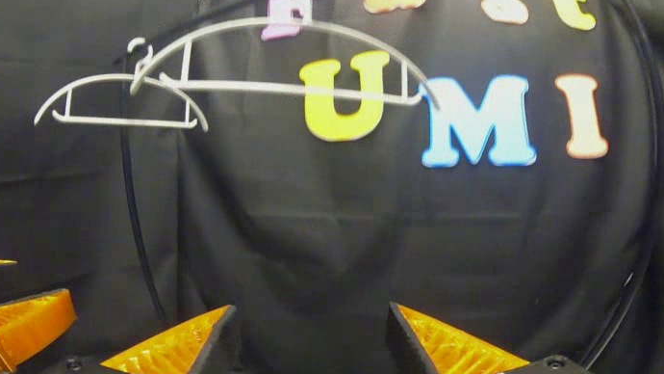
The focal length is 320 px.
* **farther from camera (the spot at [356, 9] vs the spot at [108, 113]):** the spot at [356, 9]
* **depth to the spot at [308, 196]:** 912 millimetres
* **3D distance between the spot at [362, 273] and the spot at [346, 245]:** 107 millimetres
